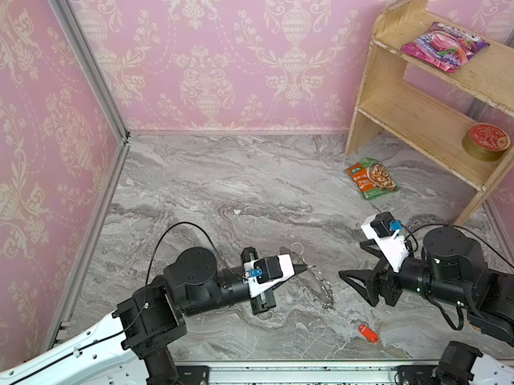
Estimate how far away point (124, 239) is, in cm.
97.6
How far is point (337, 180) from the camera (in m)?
1.106
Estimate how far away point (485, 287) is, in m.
0.507
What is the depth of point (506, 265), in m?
0.928
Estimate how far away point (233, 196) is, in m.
1.068
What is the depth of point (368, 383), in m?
0.759
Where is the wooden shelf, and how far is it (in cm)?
(460, 103), 118.8 cm
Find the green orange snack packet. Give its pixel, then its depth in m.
(370, 177), 1.103 m
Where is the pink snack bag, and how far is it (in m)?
(448, 48), 0.761 m
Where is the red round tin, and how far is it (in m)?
(484, 143), 0.863 m
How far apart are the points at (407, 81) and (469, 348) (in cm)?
75.2
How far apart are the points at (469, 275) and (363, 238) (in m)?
0.502
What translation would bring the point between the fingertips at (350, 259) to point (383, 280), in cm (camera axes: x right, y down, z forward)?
2.8, 0.6, -10.5
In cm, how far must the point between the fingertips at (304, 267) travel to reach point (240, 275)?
11.8
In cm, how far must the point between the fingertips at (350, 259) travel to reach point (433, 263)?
18.7
